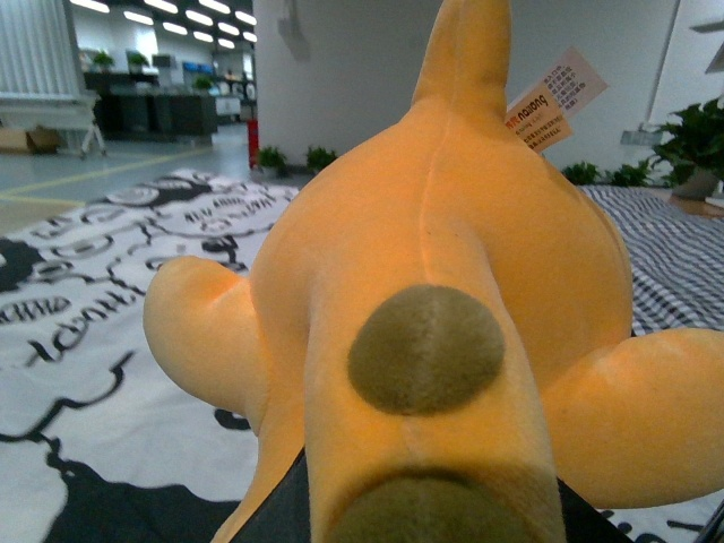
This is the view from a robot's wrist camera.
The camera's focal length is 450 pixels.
How much is the distance from the spot at x=178, y=479 to the spot at x=120, y=205?
Options: 45.5cm | 10.5cm | 94.9cm | 21.8cm
94.9cm

Checking: how far is the spot at x=49, y=240 from the spot at x=492, y=32?
Options: 49.5cm | 359.2cm | 185.5cm | 95.8cm
95.8cm

Report the depth value at the spot at x=49, y=240.
Options: 85.7cm | 59.6cm
85.7cm

What is the distance between the spot at x=551, y=289 and the spot at x=413, y=467, measured point to point?
Options: 1.8cm | 1.0cm | 3.5cm | 6.7cm
6.7cm

